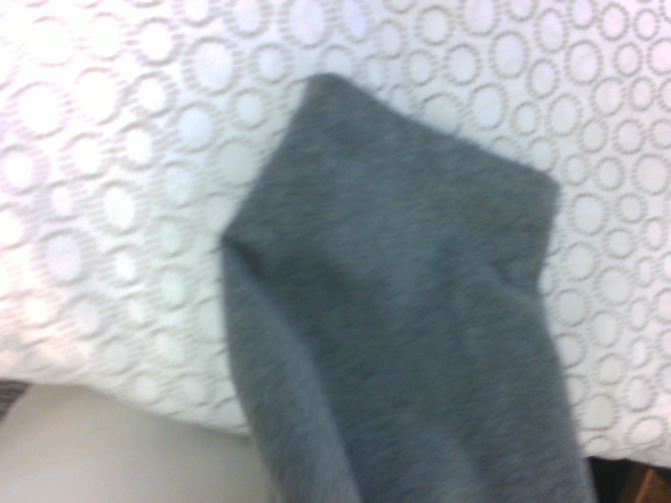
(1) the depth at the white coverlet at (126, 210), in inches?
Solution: 8.2 inches.
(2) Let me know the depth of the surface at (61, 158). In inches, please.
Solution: 7.9 inches.
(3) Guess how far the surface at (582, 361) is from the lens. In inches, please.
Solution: 9.6 inches.
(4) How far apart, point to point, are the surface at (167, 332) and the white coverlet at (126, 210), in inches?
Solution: 1.7 inches.
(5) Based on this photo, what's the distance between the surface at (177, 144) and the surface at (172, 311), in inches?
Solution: 2.2 inches.
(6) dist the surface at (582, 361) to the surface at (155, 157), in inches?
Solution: 6.8 inches.
